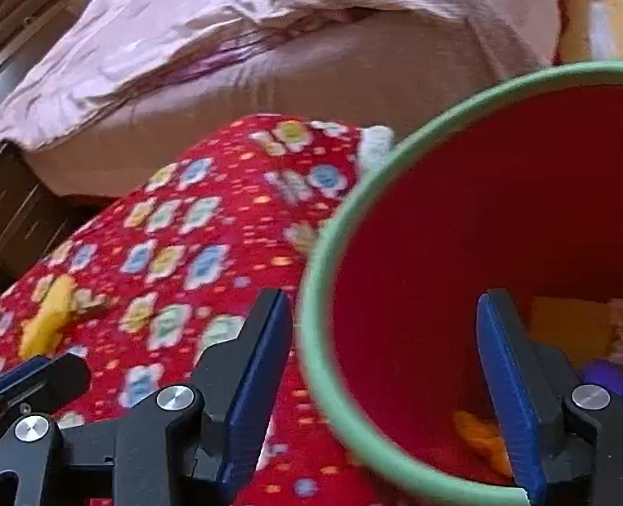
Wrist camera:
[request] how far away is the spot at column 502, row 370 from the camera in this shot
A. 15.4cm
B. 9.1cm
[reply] B
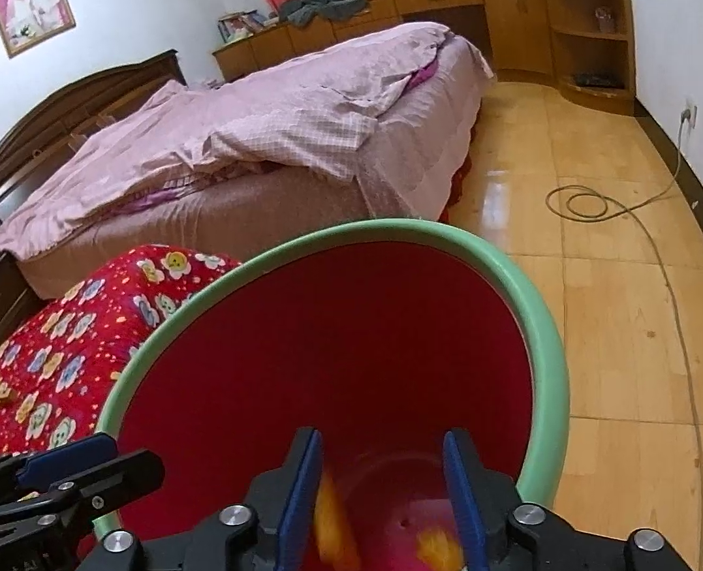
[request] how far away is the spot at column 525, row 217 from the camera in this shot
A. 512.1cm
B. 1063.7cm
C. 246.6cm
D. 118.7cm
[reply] D
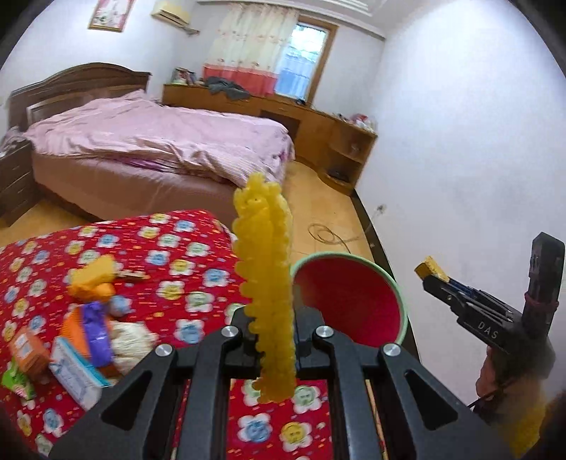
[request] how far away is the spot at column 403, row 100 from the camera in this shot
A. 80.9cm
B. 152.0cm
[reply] B
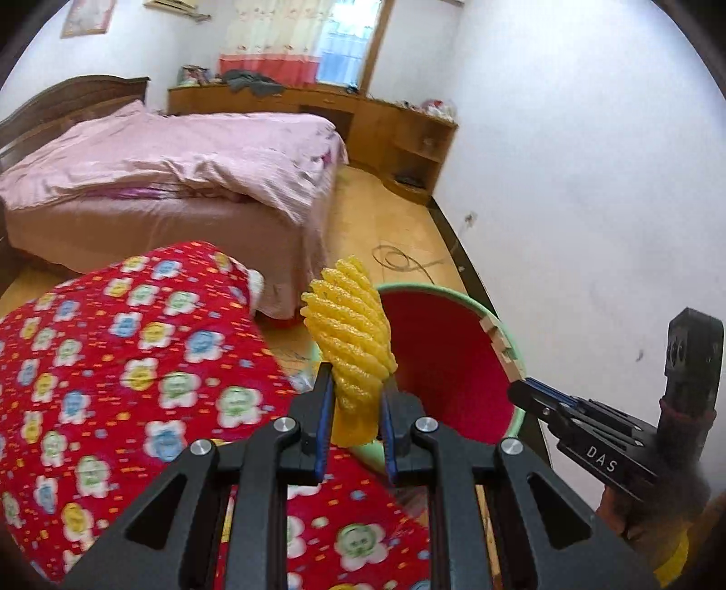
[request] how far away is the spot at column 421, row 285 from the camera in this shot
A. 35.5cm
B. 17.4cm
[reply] A
